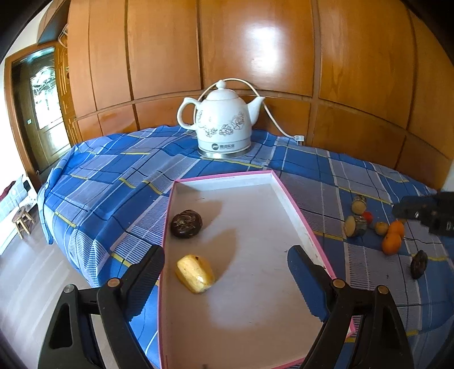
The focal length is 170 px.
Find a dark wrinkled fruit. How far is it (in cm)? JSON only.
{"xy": [186, 223], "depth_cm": 23.1}
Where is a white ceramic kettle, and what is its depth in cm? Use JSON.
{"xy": [224, 124], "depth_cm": 38.2}
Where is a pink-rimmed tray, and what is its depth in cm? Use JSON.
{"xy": [294, 209], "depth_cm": 24.1}
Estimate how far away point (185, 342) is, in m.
0.129
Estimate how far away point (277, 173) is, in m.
0.363
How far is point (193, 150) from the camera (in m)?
0.479
